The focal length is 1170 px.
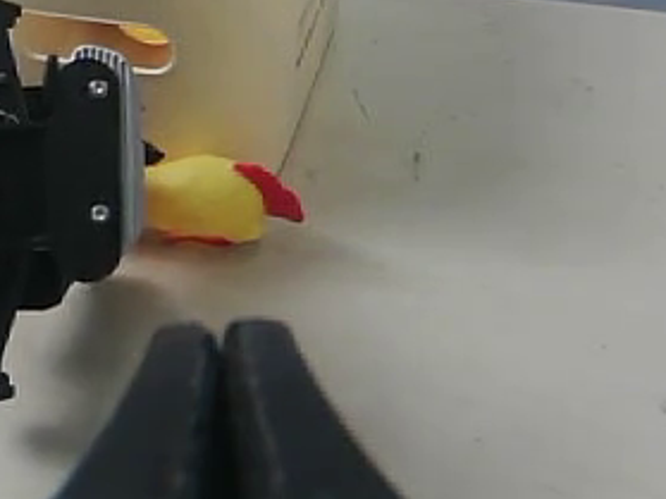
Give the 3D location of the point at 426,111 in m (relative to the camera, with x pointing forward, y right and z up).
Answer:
(0.659, 0.052, 0.077)

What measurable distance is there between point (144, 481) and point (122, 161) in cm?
33.3

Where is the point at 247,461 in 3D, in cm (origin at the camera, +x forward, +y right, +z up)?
(9.2, -0.7, -1.6)

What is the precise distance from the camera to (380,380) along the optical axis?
520mm

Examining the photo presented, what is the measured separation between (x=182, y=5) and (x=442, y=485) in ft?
0.728

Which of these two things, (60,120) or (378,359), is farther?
(378,359)

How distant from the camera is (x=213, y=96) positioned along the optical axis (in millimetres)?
536

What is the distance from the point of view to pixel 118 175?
0.411 metres

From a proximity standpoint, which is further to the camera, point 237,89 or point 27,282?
point 237,89

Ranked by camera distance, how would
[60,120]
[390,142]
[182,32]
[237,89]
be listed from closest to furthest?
[60,120]
[182,32]
[237,89]
[390,142]

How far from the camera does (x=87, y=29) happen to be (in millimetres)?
521

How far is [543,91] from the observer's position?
67.3 centimetres

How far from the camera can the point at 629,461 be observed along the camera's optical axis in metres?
0.494

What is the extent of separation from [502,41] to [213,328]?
0.922 ft

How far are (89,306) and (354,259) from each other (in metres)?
0.128

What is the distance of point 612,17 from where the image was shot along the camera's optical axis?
729 mm

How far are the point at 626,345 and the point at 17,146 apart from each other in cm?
28.0

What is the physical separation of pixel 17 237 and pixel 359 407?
17.0cm

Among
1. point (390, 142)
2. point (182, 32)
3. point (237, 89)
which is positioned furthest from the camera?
point (390, 142)

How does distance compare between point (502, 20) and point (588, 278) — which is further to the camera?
point (502, 20)

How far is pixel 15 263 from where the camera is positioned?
16.50 inches

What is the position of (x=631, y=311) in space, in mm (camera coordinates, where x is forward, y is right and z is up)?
(552, 132, -26)

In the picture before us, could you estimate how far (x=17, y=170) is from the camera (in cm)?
41.1
